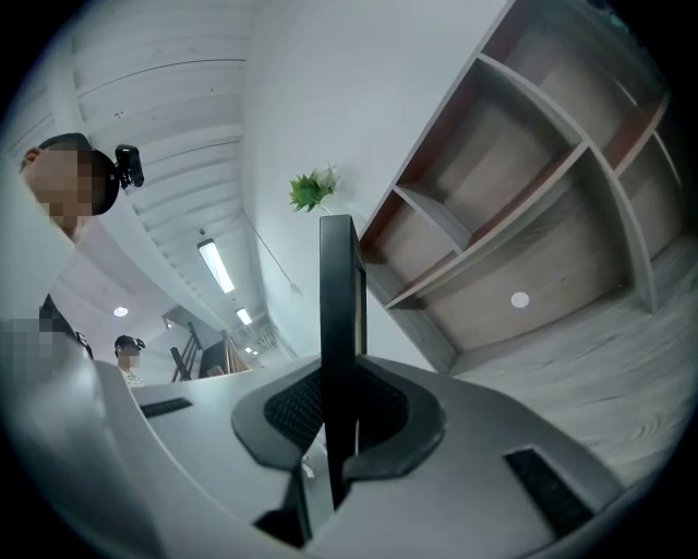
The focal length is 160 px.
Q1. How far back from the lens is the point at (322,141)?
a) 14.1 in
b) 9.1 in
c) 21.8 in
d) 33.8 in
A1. c

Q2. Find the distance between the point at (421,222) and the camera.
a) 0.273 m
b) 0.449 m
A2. b

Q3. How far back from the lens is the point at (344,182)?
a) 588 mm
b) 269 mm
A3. a

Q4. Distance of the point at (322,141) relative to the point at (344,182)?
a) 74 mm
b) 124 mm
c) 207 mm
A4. c

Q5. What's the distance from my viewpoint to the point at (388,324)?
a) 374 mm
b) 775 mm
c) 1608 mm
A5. b

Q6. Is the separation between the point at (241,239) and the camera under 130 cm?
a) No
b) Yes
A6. a

